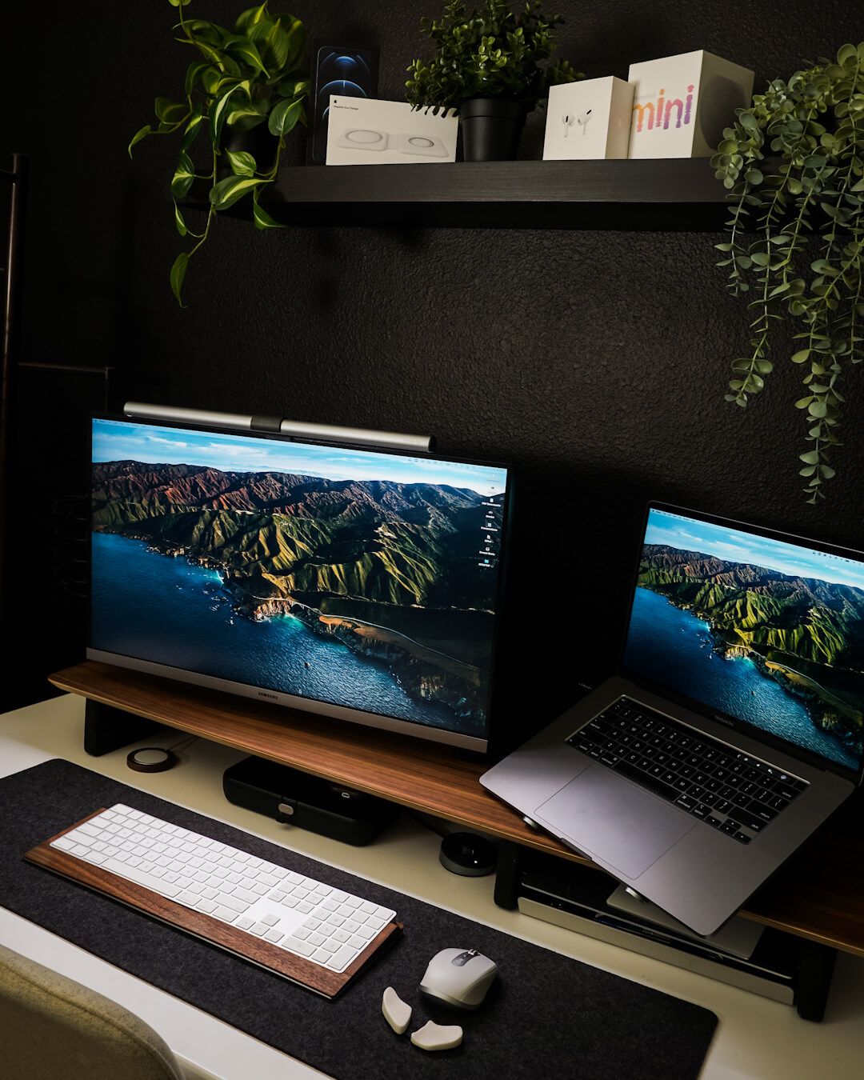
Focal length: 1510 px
By my estimate, the white computer mouse located at (459, 978) is 5.4 feet from the camera.
The estimated distance from the desktop monitor located at (302, 573) to the black plant pot located at (490, 129) is 2.0 feet.
From the lens, the laptop keyboard located at (688, 769) is about 5.9 feet away.
A straight line from the laptop keyboard located at (688, 769) to point (411, 663) would be 1.3 feet long.
A straight line from the white computer mouse located at (459, 978) to the wireless keyboard located at (224, 894) would be 1.1 feet long.
Measured from the camera, the desktop monitor located at (302, 573) is 6.6 feet away.
The camera sees the wireless keyboard located at (224, 894) at a depth of 5.9 feet.
The black plant pot located at (490, 129) is at a depth of 6.1 feet.
